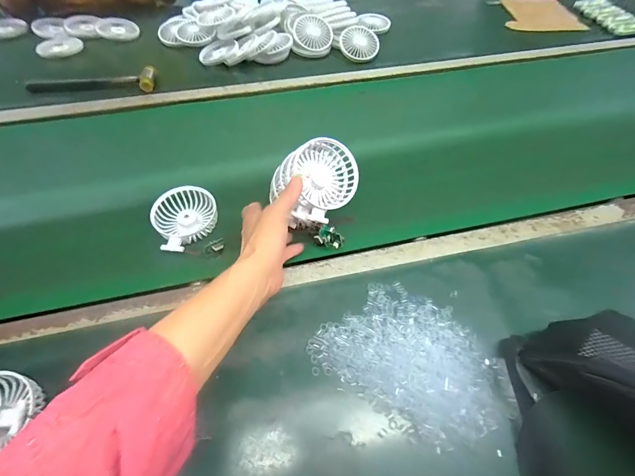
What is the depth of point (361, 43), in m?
0.746
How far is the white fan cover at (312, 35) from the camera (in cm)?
75.2
